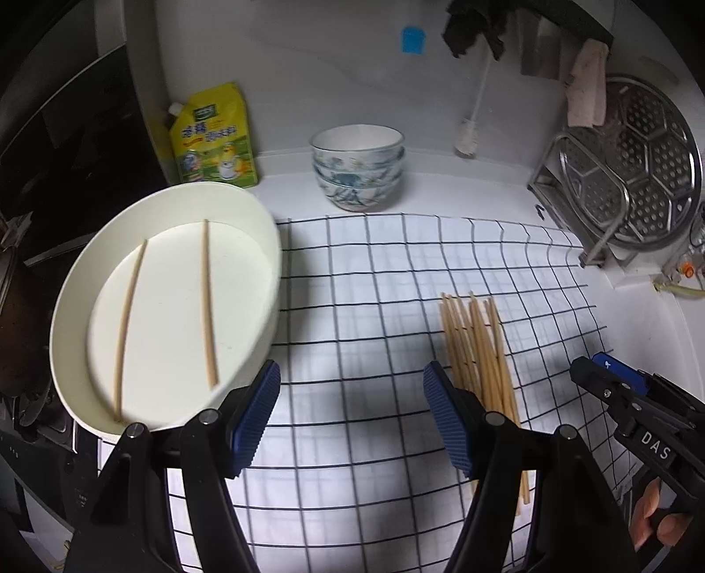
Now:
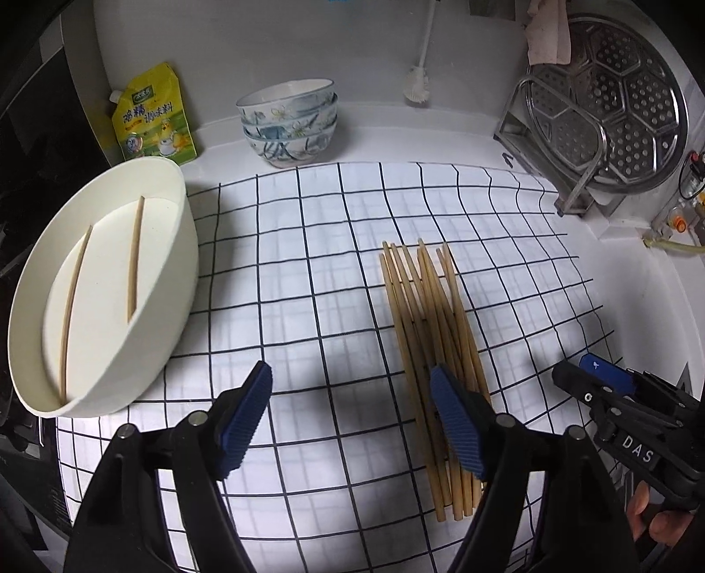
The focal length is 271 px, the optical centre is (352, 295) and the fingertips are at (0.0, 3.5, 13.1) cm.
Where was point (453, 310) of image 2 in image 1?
[496, 354]
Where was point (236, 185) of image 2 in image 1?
[307, 224]
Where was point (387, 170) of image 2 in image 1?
[444, 224]
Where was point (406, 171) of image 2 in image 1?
[459, 226]
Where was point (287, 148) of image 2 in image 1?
[358, 195]
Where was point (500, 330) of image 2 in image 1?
[530, 371]
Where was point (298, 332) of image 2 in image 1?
[373, 369]
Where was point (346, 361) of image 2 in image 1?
[413, 395]
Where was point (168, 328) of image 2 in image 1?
[257, 359]
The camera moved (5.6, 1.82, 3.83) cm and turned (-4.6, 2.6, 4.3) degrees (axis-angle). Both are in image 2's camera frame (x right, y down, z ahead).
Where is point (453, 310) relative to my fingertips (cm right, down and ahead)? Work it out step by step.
Same point in image 1: (496, 354)
Lens distortion: too large to triangulate
Depth ≈ 23.0 cm
Right of the camera ≈ 9.0 cm
Down from the camera ≈ 1.3 cm
Offset = (right, down, depth) - fingertips = (9.0, 1.3, 23.0) - (0.0, 3.5, 13.1) = (9.0, -2.2, 9.9) cm
Between the fingers? no
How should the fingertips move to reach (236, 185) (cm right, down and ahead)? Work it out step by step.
Same point in image 1: (307, 224)
Lens distortion: too large to triangulate
Depth ≈ 27.2 cm
Right of the camera ≈ -13.2 cm
Down from the camera ≈ -12.6 cm
Offset = (right, down, depth) - fingertips = (-13.2, -12.6, 27.2) - (0.0, 3.5, 13.1) = (-13.2, -16.1, 14.1) cm
Between the fingers? no
